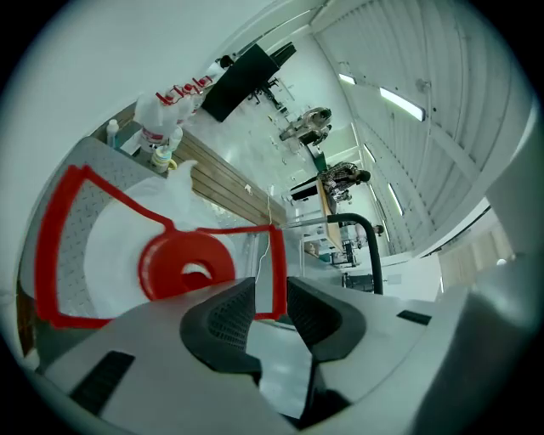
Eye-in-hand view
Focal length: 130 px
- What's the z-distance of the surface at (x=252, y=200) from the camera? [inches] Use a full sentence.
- From the lens, the surface at (x=252, y=200) is about 58.8 inches away.
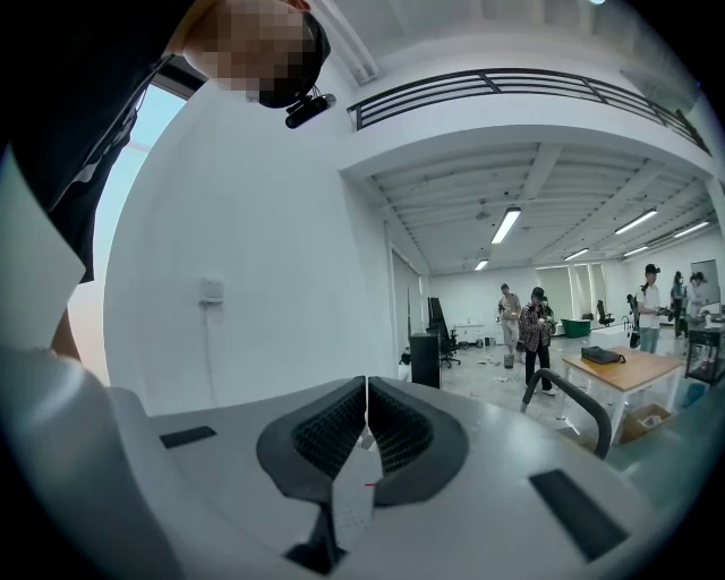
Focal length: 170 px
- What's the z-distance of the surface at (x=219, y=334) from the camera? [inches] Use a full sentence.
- From the lens, the surface at (x=219, y=334) is about 20.1 inches away.
